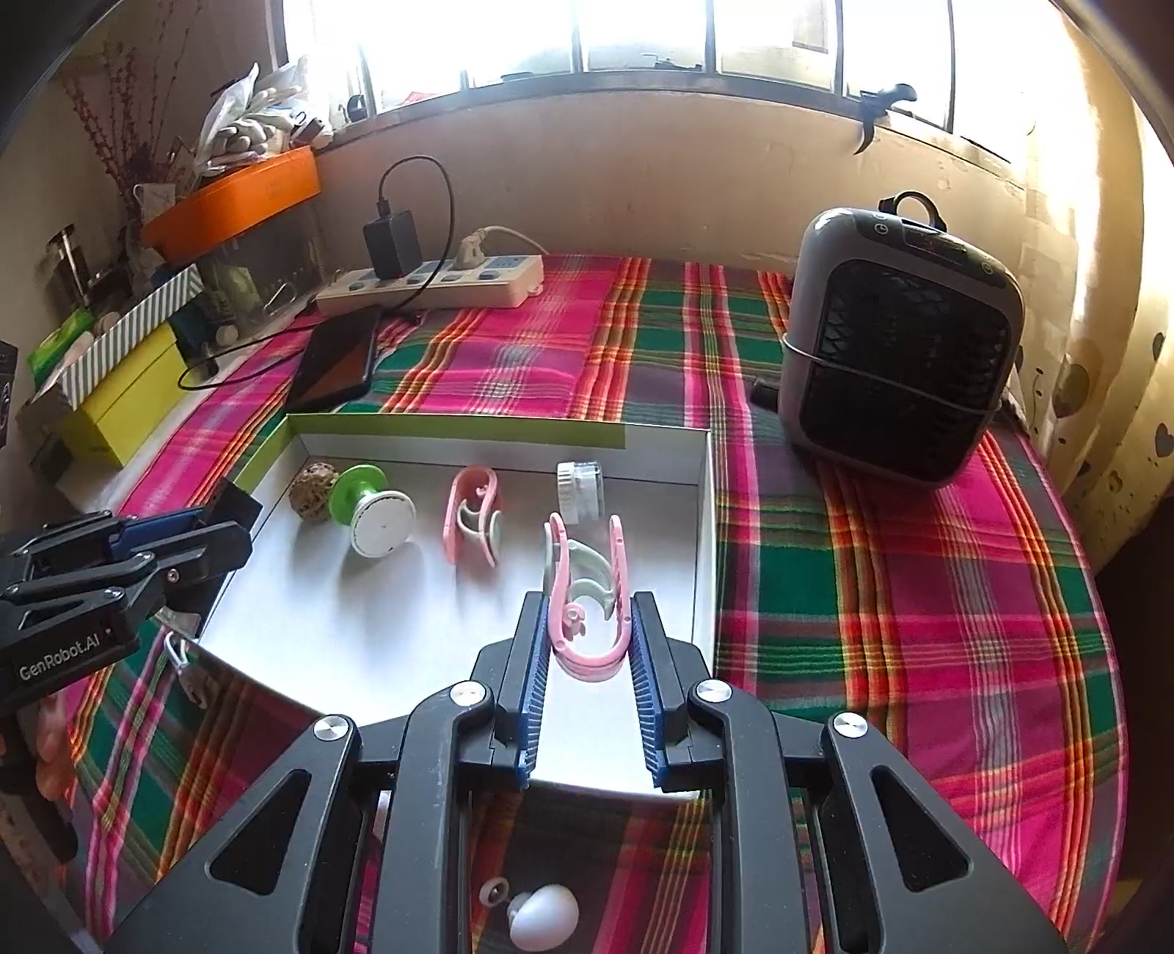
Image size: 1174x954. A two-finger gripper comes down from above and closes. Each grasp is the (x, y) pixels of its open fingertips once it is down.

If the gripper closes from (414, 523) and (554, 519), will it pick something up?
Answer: No

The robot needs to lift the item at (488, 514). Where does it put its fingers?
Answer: [[442, 502], [527, 536]]

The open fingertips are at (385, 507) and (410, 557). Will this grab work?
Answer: Yes

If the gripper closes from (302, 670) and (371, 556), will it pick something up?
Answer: No

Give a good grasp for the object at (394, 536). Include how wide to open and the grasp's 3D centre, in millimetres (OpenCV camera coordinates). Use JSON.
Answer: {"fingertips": [[350, 588], [421, 488]], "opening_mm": 62, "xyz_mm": [-92, 20, 196]}

